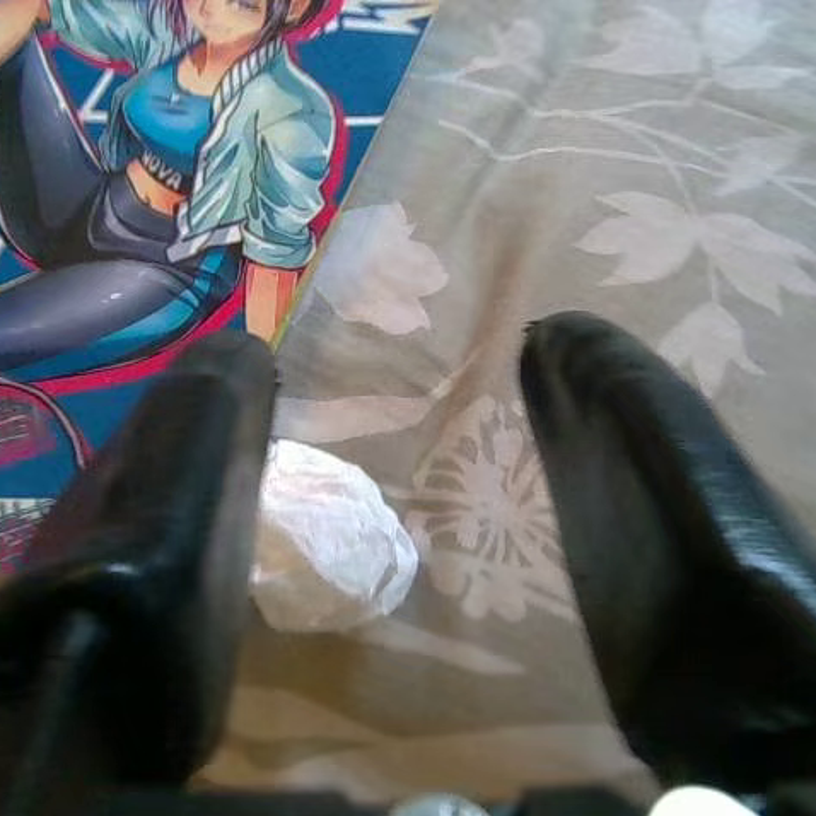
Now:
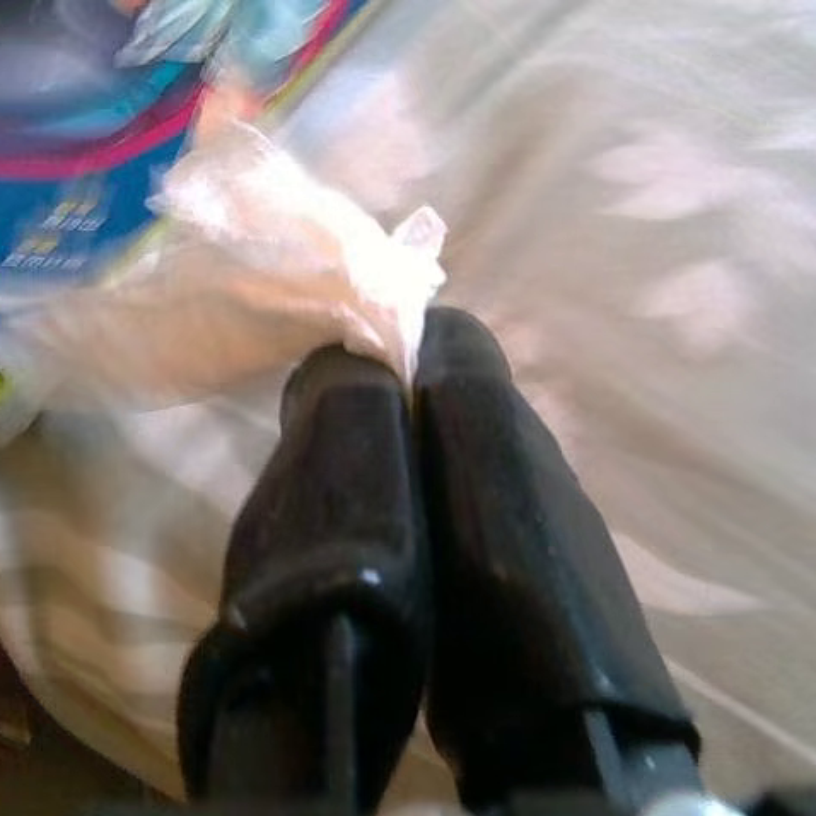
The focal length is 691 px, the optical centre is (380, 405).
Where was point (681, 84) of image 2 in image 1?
[641, 152]
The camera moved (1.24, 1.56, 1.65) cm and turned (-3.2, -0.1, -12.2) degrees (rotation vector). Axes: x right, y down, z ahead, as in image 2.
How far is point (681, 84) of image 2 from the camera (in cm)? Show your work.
Same point in image 1: (641, 152)
Lens distortion: small
Corrected for the turn = (641, 152) rotated by (3.2, 0.1, 12.2) degrees = (700, 170)
Disparity in y = 170 - 84 = 86 px
Pixels from centre = 170 - 405 = -235 px
Depth = (focal length * move down - pixels from centre * move ahead) / disparity = (691 * 1.56 - (-235) * 1.65) / 86 = (1077.96 - (-387.75)) / 86 = 1465.71 / 86 = 17.0 cm
